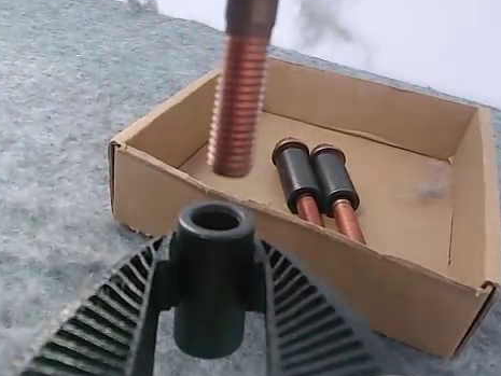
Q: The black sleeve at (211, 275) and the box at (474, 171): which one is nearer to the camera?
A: The black sleeve, it seems.
